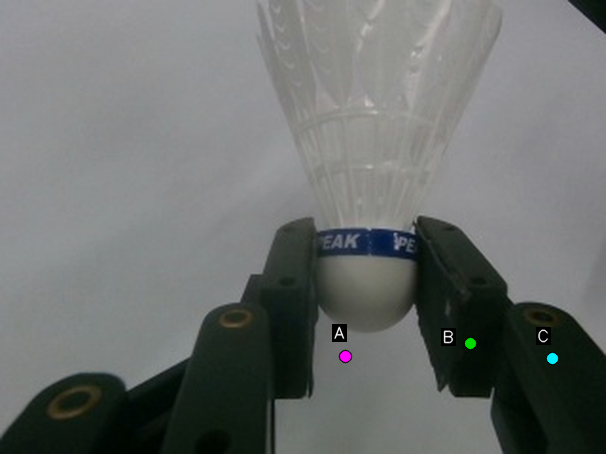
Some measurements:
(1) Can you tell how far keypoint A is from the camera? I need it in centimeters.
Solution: Approx. 16cm.
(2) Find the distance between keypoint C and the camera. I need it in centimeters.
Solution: Approx. 6cm.
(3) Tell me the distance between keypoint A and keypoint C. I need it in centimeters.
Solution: Approx. 11cm.
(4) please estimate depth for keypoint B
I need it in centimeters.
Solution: Approx. 7cm.
